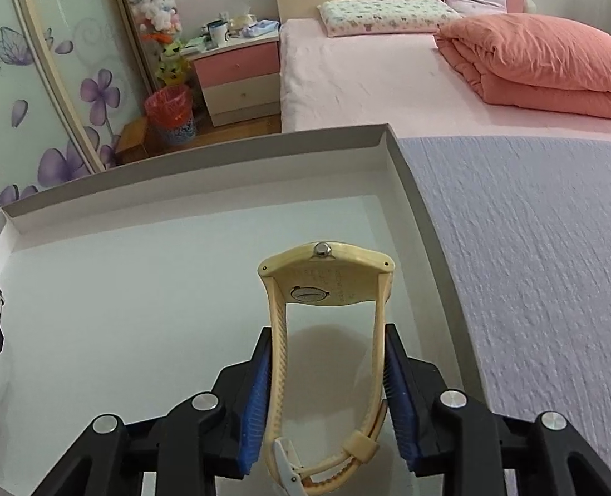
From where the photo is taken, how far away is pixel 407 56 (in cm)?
107.3

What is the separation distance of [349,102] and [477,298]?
0.86 m

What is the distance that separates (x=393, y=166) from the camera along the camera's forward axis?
17.7 centimetres

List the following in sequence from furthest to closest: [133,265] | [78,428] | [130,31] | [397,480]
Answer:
[130,31] > [133,265] > [78,428] > [397,480]

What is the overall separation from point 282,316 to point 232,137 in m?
1.68

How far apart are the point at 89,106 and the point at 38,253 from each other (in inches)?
55.90

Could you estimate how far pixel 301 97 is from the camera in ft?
3.07

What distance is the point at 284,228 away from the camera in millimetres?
184

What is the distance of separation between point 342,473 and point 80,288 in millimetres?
181

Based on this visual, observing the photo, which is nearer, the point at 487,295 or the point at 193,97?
the point at 487,295

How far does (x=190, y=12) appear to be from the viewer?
58.78 inches

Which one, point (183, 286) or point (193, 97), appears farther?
point (193, 97)

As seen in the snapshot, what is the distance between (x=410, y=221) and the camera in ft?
0.51

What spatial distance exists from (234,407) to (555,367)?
130 mm

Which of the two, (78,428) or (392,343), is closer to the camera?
(392,343)

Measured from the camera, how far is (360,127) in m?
0.19

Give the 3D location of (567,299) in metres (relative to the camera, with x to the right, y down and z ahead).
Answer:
(0.127, 0.025, 0.130)

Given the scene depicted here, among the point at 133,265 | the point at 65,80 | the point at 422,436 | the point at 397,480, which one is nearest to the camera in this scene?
the point at 422,436

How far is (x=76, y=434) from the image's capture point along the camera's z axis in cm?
11.9

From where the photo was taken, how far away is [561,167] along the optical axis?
19.2cm

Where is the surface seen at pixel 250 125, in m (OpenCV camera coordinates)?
(-0.289, -0.630, 1.686)

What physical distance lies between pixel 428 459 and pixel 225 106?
6.019 ft

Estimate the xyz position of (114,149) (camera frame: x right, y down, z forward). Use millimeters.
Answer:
(-935, -474, 1442)
